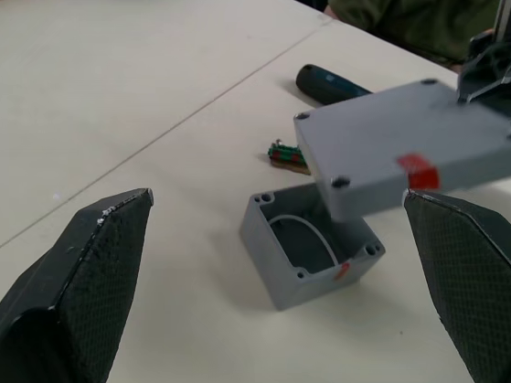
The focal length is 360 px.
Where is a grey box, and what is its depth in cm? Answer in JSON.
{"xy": [299, 269], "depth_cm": 22.8}
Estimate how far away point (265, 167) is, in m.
0.346
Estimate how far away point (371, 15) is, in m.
0.875
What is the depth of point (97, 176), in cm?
29.5
